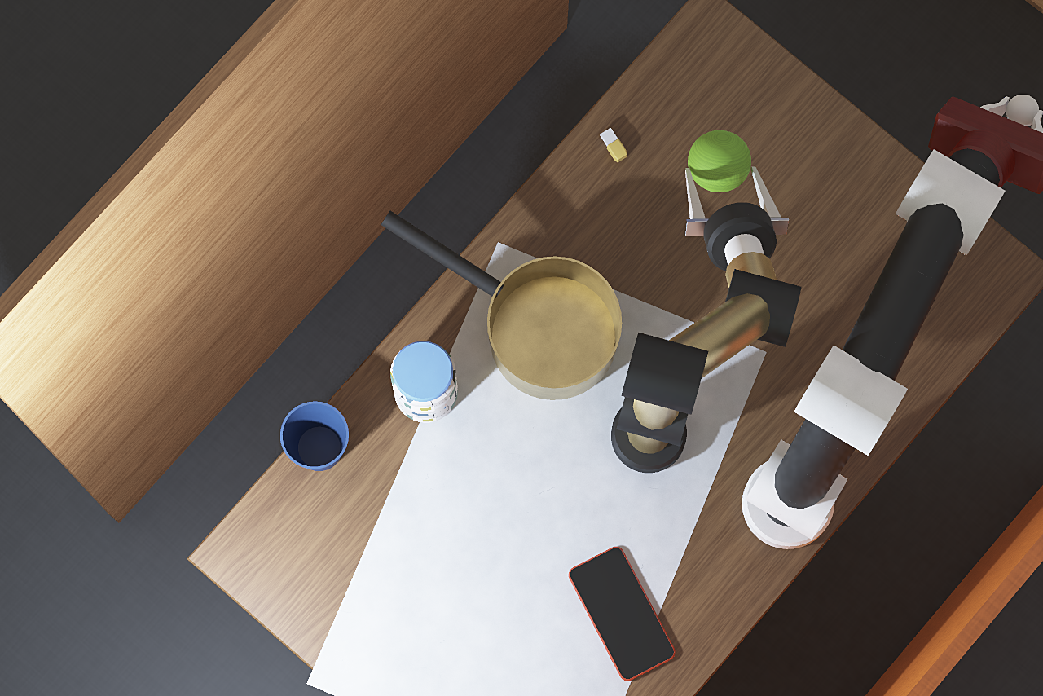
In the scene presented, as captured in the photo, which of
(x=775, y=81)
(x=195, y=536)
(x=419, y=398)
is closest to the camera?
(x=419, y=398)

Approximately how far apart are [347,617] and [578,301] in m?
0.503

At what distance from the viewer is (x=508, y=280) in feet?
12.217

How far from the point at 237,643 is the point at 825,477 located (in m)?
1.276

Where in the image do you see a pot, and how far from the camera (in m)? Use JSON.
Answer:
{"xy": [539, 318], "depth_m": 3.793}

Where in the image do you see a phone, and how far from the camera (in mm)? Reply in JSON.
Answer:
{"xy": [622, 614], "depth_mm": 3713}

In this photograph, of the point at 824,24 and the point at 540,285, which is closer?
the point at 540,285

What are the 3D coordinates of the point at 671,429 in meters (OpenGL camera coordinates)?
(0.181, -0.098, -3.540)

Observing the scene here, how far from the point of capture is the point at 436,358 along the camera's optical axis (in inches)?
143.18

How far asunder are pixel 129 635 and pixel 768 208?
140.2 cm

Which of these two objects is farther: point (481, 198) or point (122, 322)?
point (481, 198)

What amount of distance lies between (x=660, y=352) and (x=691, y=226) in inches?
13.43

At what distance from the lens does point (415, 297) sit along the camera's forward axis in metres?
4.522

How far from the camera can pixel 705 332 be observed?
3243 mm

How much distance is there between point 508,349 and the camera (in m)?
3.785

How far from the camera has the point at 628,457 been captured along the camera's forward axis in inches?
146.68

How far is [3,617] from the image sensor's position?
14.505 feet

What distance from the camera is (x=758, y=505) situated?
361.6 centimetres

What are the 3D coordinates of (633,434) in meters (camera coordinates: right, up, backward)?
(0.140, -0.108, -3.664)
